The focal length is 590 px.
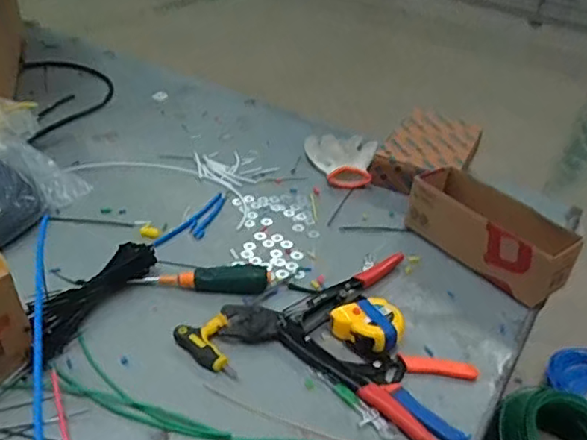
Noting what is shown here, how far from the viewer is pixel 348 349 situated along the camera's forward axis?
67.7 cm

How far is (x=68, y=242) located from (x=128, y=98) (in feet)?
1.587

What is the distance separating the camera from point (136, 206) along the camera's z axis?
89.8cm

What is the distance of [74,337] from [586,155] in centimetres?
233.0

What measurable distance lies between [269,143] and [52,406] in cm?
64.6

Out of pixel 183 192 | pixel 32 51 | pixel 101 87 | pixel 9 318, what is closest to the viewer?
pixel 9 318

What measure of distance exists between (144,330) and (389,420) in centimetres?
29.2

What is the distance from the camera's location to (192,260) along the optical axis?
803 millimetres

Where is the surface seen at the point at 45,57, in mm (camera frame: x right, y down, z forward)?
(-559, -367, 1365)

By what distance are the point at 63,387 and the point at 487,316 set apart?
50.1 cm

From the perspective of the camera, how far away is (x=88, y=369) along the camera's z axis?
0.626 metres

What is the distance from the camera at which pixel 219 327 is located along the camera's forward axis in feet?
2.221

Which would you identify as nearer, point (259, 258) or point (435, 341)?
point (435, 341)

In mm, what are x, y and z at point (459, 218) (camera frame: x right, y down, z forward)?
(231, -3, 821)

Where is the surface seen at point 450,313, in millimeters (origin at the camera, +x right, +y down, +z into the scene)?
(200, 119, 749)

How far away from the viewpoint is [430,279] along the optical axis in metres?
0.804

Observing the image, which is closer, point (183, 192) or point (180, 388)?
point (180, 388)

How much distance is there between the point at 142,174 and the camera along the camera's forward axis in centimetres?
97.7

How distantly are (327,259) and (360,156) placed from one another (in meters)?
0.283

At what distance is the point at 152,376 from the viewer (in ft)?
2.065

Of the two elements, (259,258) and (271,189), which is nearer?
(259,258)

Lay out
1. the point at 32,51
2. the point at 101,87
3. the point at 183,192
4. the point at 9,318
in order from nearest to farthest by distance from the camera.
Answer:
the point at 9,318 → the point at 183,192 → the point at 101,87 → the point at 32,51

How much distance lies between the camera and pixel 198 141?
108.3 cm
